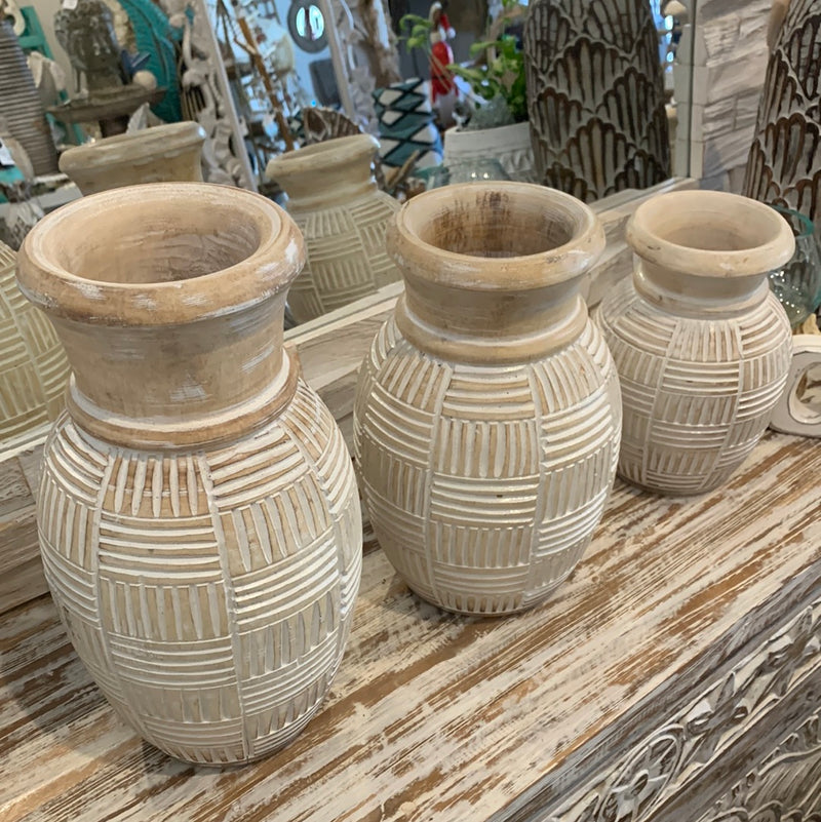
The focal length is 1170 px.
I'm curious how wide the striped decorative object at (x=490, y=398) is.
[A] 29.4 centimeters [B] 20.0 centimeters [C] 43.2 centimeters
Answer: B
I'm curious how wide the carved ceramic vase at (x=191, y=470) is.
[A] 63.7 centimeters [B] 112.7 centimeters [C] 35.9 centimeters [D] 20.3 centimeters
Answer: D
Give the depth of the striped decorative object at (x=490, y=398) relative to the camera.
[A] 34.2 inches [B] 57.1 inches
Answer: A
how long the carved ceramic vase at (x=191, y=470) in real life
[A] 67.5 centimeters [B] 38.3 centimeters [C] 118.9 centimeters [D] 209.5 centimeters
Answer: B
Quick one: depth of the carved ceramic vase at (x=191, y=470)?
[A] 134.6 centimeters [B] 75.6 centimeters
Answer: B
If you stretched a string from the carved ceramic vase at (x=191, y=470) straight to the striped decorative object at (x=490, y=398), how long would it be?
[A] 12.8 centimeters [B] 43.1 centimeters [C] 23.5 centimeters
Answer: C
